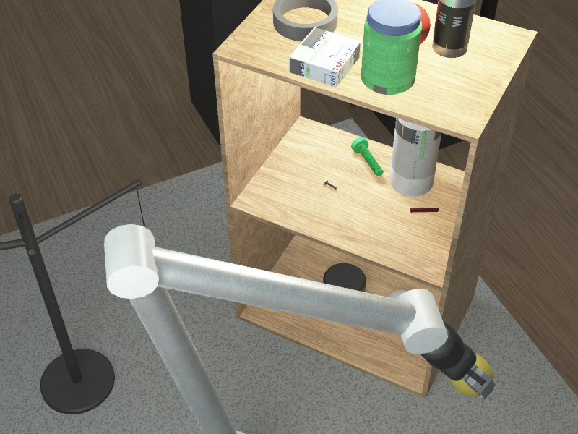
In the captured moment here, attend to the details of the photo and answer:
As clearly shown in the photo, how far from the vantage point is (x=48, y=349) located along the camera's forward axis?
169.1 cm

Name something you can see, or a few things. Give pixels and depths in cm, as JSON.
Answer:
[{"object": "box", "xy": [324, 57], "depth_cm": 121.6}]

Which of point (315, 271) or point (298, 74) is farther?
point (315, 271)

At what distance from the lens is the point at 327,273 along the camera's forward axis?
1.756m

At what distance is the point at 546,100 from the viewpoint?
3205 millimetres

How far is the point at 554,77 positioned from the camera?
329.2 cm

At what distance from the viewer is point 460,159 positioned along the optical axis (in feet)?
9.839

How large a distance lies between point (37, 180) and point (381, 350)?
167.0 cm

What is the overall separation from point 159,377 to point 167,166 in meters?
1.431

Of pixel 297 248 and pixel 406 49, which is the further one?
pixel 297 248

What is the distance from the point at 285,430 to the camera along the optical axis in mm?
1572

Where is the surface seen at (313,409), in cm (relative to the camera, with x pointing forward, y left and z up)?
(160.0, -4.4, -34.8)

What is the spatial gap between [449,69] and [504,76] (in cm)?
7.7

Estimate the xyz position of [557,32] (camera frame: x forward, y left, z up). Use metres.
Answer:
(3.480, -1.059, 0.725)

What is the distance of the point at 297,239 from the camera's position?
1864mm

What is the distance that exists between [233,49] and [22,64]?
2.323 m

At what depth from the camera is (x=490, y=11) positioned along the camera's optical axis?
284.4cm
